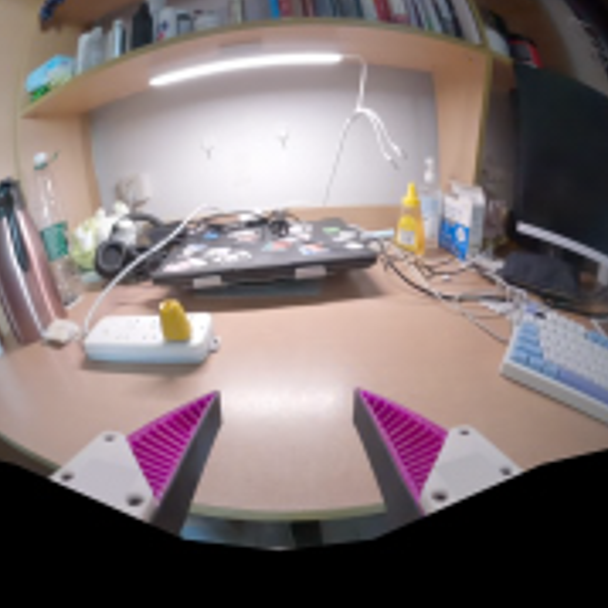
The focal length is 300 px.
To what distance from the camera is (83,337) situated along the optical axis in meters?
0.350

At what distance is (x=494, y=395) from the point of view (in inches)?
10.11

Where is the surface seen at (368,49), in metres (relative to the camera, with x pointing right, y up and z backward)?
(0.151, 0.520, -0.432)

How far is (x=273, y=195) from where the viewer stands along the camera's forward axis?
834 millimetres

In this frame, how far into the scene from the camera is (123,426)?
0.790 ft

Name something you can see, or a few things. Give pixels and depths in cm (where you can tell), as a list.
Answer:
- keyboard [579,361]
- laptop [256,253]: 48.0 cm
- dark flask [25,259]
- white power strip [151,341]: 32.2 cm
- counter [273,371]: 32.3 cm
- monitor [579,174]

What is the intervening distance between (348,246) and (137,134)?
737 mm

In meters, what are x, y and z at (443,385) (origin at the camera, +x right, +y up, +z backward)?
(0.150, -0.089, -0.285)

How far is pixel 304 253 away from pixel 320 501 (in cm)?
36.4

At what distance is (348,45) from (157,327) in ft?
2.032

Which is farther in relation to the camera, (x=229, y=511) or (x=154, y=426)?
(x=229, y=511)

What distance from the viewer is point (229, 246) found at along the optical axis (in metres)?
0.516

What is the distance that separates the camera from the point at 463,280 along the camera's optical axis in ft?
1.615

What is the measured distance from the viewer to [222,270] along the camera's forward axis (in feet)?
1.402

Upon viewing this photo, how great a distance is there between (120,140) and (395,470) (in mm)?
1016

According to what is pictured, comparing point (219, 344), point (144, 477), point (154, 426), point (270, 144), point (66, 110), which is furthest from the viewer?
point (270, 144)

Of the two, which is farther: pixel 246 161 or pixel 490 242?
pixel 246 161

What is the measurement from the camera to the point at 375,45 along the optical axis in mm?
406
